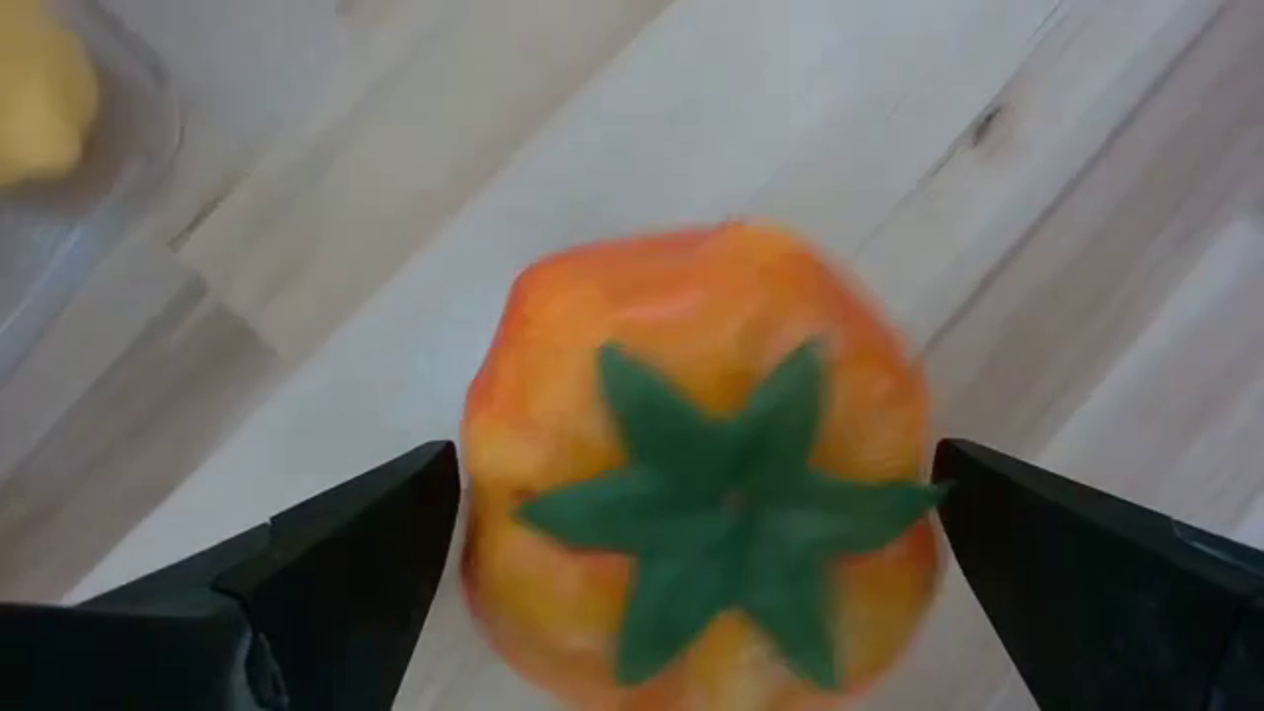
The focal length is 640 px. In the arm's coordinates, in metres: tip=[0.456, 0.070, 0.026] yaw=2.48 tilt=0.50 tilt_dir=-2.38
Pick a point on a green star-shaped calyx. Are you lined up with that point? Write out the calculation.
Green star-shaped calyx: pixel (735, 522)
Spot straight below the gripper: (697, 474)
Gap right in the image ≈ -0.001 m
Gap up in the image ≈ -0.004 m
Image right, in the arm's axes = (cos(yaw), sin(yaw)) = (cos(2.48), sin(2.48)) = (-0.789, 0.614)
Image up, in the arm's axes = (-sin(yaw), cos(yaw)) = (-0.614, -0.789)
Move = gap right · image right + gap up · image up = -0.001 · (-0.789, 0.614) + (-0.004) · (-0.614, -0.789) = (0.003, 0.003) m
Goal = tip + move = (0.456, 0.070) + (0.003, 0.003) = (0.459, 0.073) m
Length of the move = √(0.003² + 0.003²) = 0.004 m
Lined up (within 0.02 m)? 0.004 < 0.02, so yes
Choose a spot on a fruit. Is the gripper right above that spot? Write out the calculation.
Fruit: pixel (700, 565)
Spot straight below the gripper: (697, 474)
Gap right in the image ≈ -0.005 m
Gap up in the image ≈ -0.009 m
Image right, in the arm's axes = (cos(yaw), sin(yaw)) = (cos(2.48), sin(2.48)) = (-0.789, 0.614)
Image up, in the arm's axes = (-sin(yaw), cos(yaw)) = (-0.614, -0.789)
Move = gap right · image right + gap up · image up = -0.005 · (-0.789, 0.614) + (-0.009) · (-0.614, -0.789) = (0.009, 0.004) m
Goal = tip + move = (0.456, 0.070) + (0.009, 0.004) = (0.465, 0.074) m
Length of the move = √(0.009² + 0.004²) = 0.010 m
Lined up (within 0.02 m)? 0.010 < 0.02, so yes
